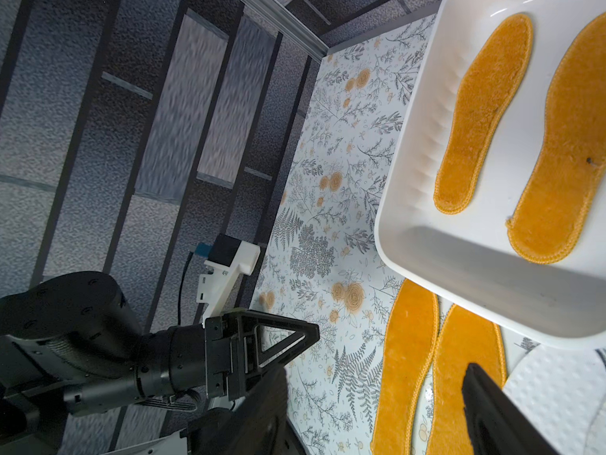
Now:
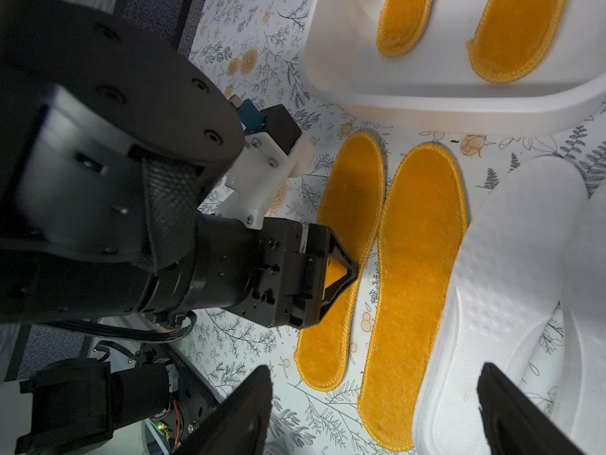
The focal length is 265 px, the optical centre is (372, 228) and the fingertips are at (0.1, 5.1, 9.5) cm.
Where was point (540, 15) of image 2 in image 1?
[565, 218]
